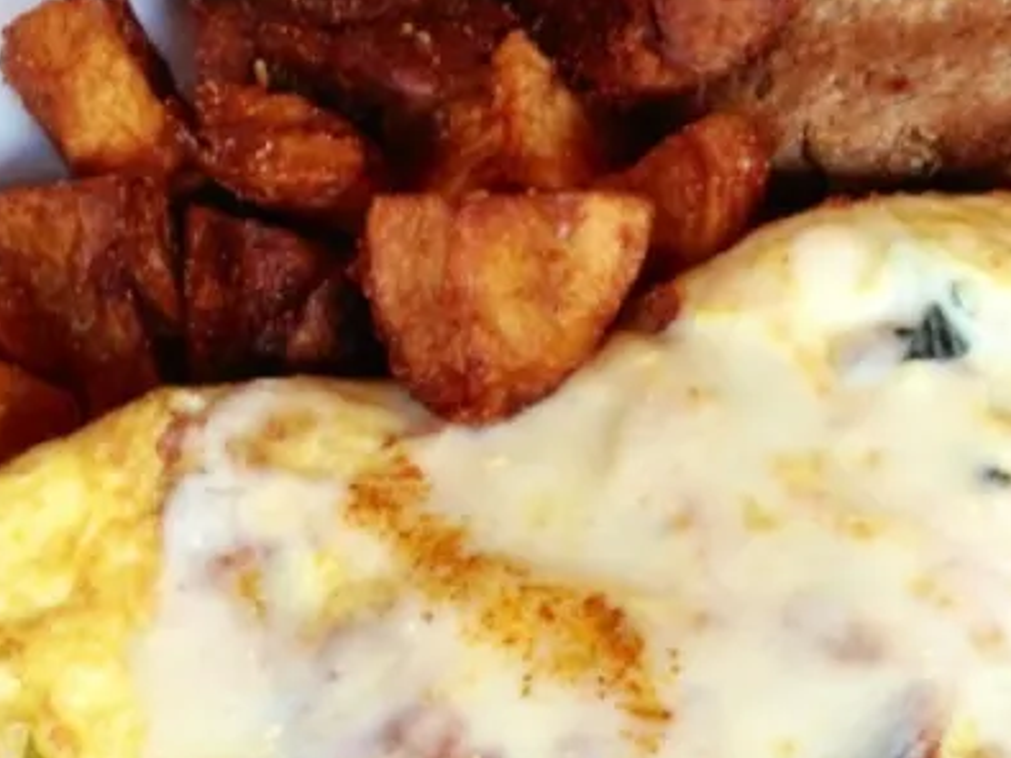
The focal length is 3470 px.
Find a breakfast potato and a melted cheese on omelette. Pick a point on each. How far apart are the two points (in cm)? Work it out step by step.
Breakfast potato: at (354, 39), depth ~ 47.3 cm
Melted cheese on omelette: at (891, 615), depth ~ 40.9 cm
Offset in the image plane ~ 10.0 cm
Depth offset = 47.3 - 40.9 = 6.4 cm
Total distance = sqrt(offset in the image plane**2 + depth offset**2) = sqrt(10.0**2 + 6.4**2) = 11.9 cm
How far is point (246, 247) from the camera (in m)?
0.453
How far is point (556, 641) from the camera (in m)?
0.408
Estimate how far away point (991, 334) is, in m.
0.435
